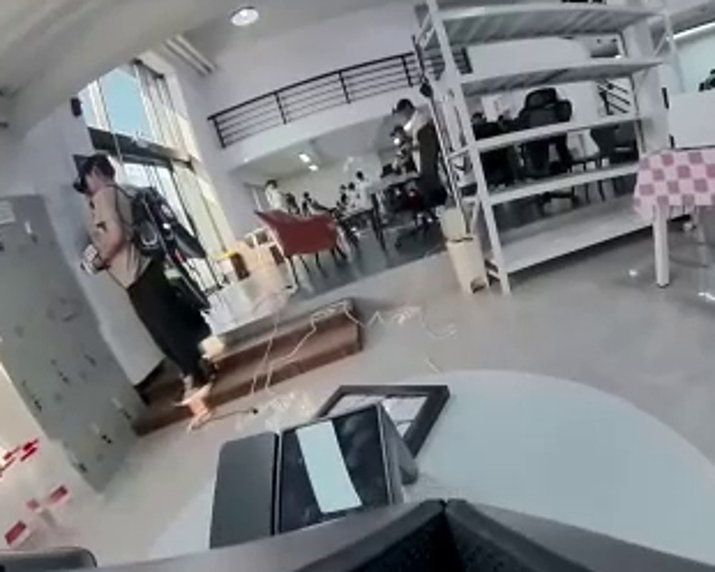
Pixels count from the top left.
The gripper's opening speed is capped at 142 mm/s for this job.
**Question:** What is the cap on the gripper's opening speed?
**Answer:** The gripper's opening speed is capped at 142 mm/s.

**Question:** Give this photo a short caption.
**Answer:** Tilted view of a bright open workspace

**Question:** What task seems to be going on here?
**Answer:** The gripper seems to be held over a round white table with some dark objects on it, but the exact task isn't clear.

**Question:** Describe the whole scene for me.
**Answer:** This is a tilted view of a bright indoor space with tall windows, a railed upper level and a white shelving unit. A round pale table with dark objects on it is in the foreground, and someone in a cap with a backpack stands on the left near grey lockers. More people and chairs can be seen further back, and loose cables lie around a low brown step.

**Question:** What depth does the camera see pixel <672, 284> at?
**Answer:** 1.46 m

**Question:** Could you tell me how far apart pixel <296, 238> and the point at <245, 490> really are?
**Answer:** 3.60 m

